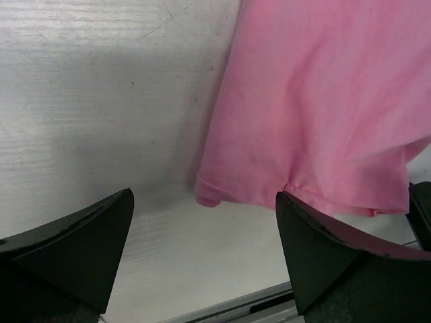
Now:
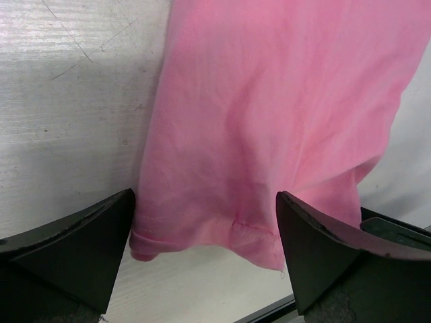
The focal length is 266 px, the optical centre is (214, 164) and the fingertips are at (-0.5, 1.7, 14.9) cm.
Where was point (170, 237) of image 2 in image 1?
[231, 189]
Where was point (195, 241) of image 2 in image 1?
[250, 198]
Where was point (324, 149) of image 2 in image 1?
[378, 123]
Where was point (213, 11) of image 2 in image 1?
out of view
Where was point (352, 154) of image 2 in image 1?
[405, 131]
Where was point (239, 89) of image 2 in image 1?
[302, 56]
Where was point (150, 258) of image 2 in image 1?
[213, 205]
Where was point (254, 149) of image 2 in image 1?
[312, 116]
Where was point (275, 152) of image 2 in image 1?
[329, 121]
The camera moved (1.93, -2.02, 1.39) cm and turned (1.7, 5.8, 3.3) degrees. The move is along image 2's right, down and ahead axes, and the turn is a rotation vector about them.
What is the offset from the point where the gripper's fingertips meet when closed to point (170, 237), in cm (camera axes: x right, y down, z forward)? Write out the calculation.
Same point in image 1: (231, 189)
Lens distortion: small
With the camera's turn undone = (231, 189) rotated by (-1.7, -5.8, -3.3) degrees = (206, 197)
Shift in y = 197 − 237 = -40 px
Pixels from centre = 197 − 164 = 33 px
Depth = (focal length × move down − pixels from centre × move ahead) / shift = (266 × (-2.02) − 33 × 1.39) / (-40) = (-537.32 − 45.87) / (-40) = -583.19 / (-40) = 14.6 cm
Right of the camera = (x − centre x) × depth / focal length = (170 − 214) × 14.6 / 266 = -2.4 cm
Down from the camera = (y − centre y) × depth / focal length = (237 − 164) × 14.6 / 266 = 4.0 cm
Offset = (right, down, depth) − fingertips = (-2.4, 4.0, 14.6) − (-0.5, 1.7, 14.9) = (-1.9, 2.3, -0.3) cm
Is that point where the fingertips would close? maybe
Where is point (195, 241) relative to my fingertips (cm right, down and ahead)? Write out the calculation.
Same point in image 1: (250, 198)
Lens distortion: small
With the camera's turn undone = (250, 198) rotated by (-1.7, -5.8, -3.3) degrees = (225, 204)
Shift in y = 204 − 241 = -37 px
Pixels from centre = 204 − 164 = 40 px
Depth = (focal length × move down − pixels from centre × move ahead) / shift = (266 × (-2.02) − 40 × 1.39) / (-37) = (-537.32 − 55.6) / (-37) = -592.92 / (-37) = 16.0 cm
Right of the camera = (x − centre x) × depth / focal length = (195 − 214) × 16.0 / 266 = -1.1 cm
Down from the camera = (y − centre y) × depth / focal length = (241 − 164) × 16.0 / 266 = 4.6 cm
Offset = (right, down, depth) − fingertips = (-1.1, 4.6, 16.0) − (-0.5, 1.7, 14.9) = (-0.6, 2.9, 1.1) cm
Is that point where the fingertips would close? no
